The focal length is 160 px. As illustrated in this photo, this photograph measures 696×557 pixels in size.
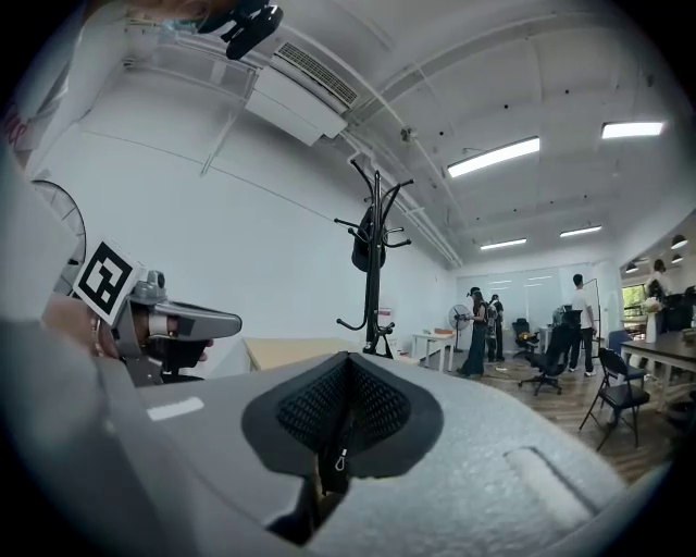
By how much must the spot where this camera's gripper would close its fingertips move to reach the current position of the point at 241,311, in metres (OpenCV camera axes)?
(-0.862, 0.254, 1.077)

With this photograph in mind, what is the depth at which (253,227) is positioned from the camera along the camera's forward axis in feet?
4.288

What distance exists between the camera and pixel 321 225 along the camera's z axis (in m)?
1.813

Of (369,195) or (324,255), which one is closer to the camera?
(324,255)

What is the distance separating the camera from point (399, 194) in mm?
2241

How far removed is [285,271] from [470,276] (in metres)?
5.105

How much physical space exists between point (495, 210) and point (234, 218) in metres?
4.990

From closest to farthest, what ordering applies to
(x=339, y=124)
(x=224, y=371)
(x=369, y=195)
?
(x=224, y=371) < (x=339, y=124) < (x=369, y=195)

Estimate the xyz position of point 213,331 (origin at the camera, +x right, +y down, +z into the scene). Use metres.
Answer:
(-0.147, 0.063, 0.144)

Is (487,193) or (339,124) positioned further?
(487,193)

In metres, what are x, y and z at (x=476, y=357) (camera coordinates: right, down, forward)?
(2.294, 1.498, 2.329)

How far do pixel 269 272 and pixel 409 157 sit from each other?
2.724m

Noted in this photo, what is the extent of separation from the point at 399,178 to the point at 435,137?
2.797 ft

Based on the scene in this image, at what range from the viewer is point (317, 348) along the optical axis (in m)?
1.241

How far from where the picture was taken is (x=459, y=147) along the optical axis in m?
1.878

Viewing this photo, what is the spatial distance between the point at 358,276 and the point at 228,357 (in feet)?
5.410

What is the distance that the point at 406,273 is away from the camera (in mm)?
2976

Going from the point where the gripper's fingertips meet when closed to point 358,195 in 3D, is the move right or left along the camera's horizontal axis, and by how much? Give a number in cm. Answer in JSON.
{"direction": "right", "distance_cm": 14.6}

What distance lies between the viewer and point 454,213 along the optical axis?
355.0 cm

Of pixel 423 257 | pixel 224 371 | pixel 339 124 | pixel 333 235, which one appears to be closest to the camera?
pixel 224 371

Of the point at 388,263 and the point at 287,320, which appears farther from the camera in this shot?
the point at 388,263

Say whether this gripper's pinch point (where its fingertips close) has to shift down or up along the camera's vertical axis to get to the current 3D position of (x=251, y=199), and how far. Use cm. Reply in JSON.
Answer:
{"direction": "up", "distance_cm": 73.0}

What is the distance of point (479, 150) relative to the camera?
180.3cm

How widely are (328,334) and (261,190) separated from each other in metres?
1.628

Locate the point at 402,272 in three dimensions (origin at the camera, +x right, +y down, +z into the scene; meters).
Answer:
(0.979, -0.027, 2.900)

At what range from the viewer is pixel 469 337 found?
3.952 meters

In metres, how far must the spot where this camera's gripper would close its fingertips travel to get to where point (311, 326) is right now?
1.625
